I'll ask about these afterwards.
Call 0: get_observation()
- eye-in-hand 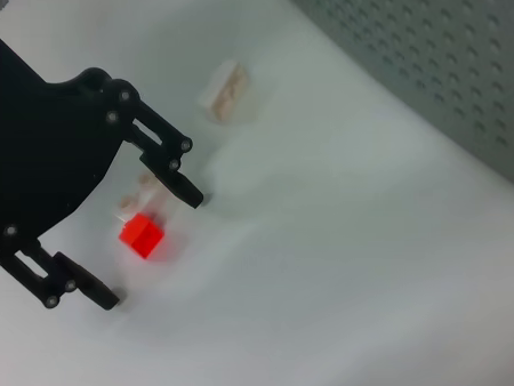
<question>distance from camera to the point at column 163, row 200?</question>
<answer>About 340 mm</answer>
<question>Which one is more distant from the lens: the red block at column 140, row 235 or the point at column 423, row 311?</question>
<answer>The red block at column 140, row 235</answer>
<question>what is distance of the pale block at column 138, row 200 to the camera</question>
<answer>About 335 mm</answer>
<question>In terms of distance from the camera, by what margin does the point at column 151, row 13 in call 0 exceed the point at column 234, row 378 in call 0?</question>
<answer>About 139 mm</answer>
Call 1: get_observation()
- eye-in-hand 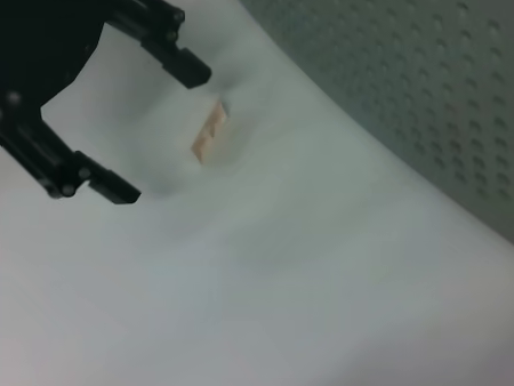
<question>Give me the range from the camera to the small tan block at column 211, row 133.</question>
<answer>About 353 mm</answer>
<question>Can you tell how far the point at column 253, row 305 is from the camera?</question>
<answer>About 303 mm</answer>
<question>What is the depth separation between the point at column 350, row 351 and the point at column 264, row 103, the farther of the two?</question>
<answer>About 80 mm</answer>
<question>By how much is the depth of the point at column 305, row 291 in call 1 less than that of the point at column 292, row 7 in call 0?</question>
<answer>84 mm</answer>
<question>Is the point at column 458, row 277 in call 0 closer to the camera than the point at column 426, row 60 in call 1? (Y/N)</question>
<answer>N</answer>
